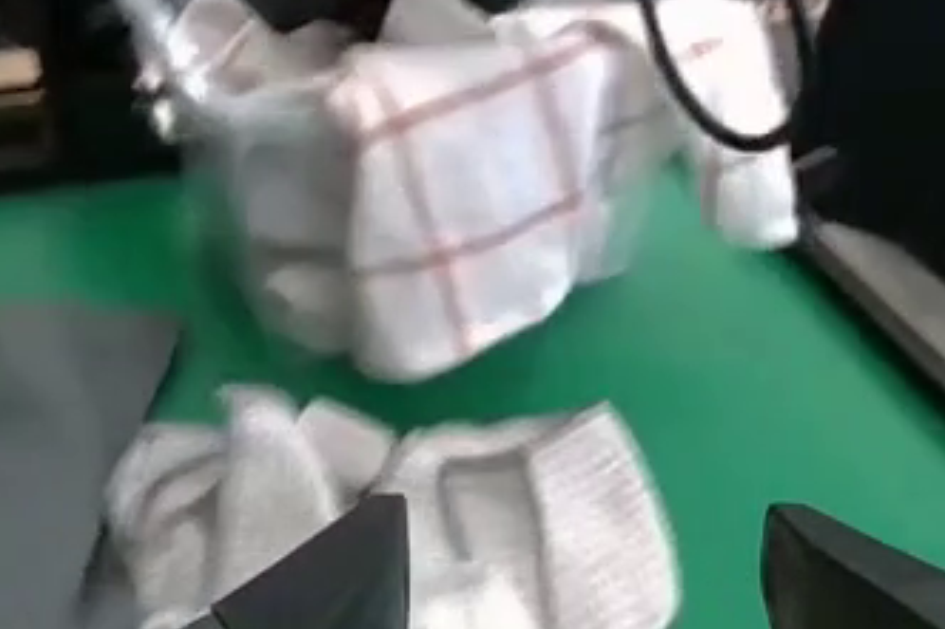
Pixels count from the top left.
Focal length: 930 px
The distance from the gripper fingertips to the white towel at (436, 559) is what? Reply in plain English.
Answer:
The white towel at (436, 559) is located 245 millimetres from the end effector's fingertips.
